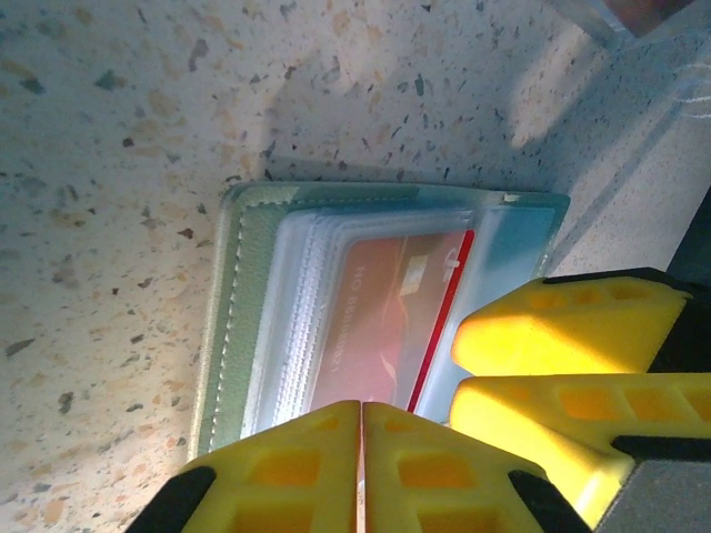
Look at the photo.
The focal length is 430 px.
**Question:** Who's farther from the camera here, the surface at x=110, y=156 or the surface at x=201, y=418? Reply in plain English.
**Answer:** The surface at x=201, y=418 lies farther out.

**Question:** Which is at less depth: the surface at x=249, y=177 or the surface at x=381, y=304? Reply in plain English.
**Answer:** The surface at x=249, y=177 is closer to the camera.

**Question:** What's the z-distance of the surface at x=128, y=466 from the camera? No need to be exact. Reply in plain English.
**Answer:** The depth is 0.09 m.

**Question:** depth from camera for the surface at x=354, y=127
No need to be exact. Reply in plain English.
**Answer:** Roughly 0.09 m from the viewpoint.

